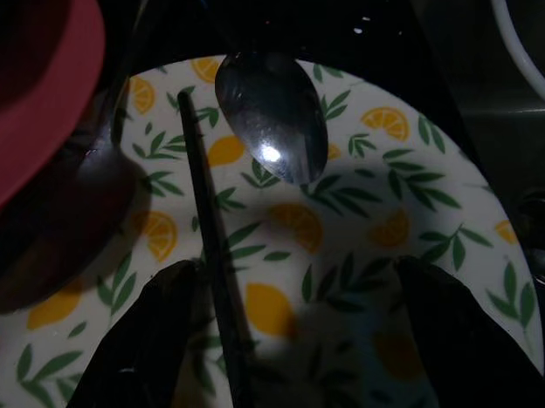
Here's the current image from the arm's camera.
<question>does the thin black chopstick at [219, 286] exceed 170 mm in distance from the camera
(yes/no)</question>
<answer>no</answer>
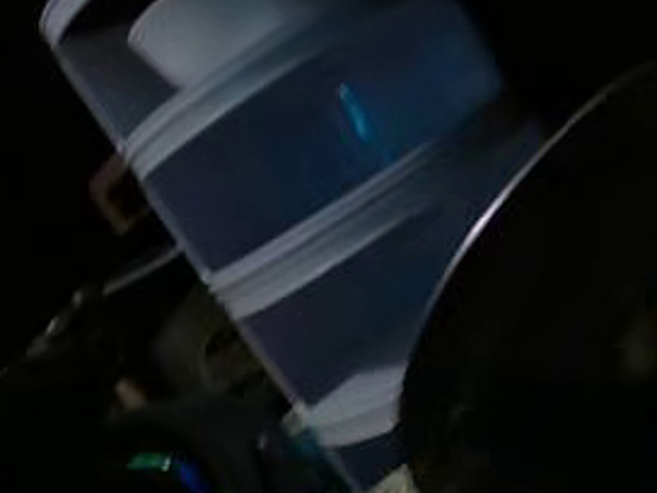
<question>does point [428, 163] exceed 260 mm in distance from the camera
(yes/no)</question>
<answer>yes</answer>
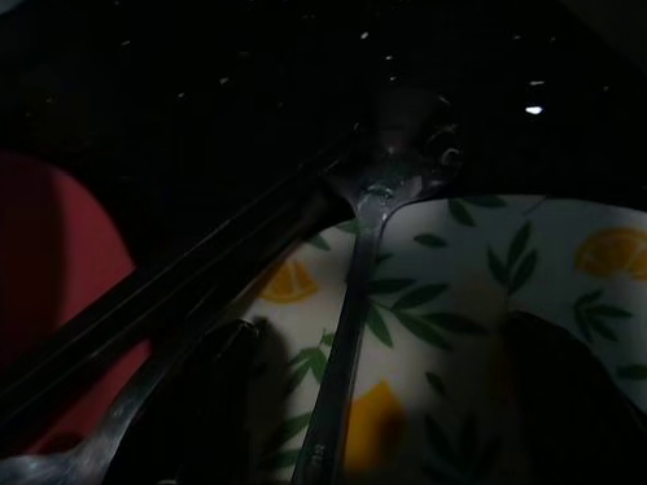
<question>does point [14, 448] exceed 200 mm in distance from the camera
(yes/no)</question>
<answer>no</answer>
